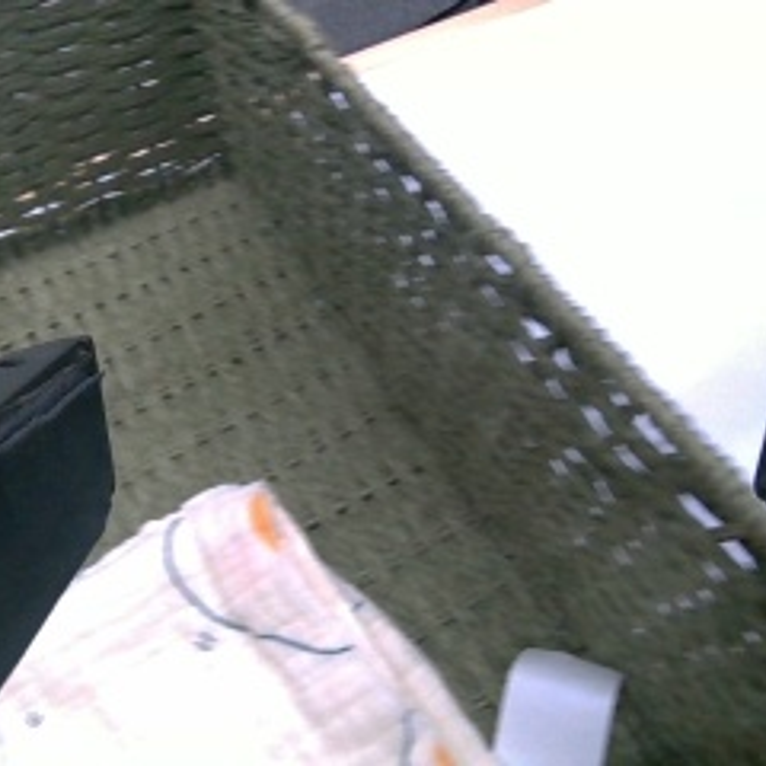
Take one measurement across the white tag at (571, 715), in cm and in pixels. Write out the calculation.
Real size ≈ 3.1 cm
Edges: (501, 701), (610, 723)
Size in pixels = √((610 - 501)² + (723 - 701)²) = 111 px
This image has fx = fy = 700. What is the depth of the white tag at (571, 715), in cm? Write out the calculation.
Distance = focal length · real size / size in pixels = 700 · 3.1 / 111 = 19.5 cm
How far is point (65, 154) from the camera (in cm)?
29.0
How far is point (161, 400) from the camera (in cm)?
26.5
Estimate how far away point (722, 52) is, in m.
0.388
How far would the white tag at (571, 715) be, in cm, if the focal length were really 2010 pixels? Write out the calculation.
Distance = focal length · real size / size in pixels = 2010 · 3.1 / 111 = 56.1 cm
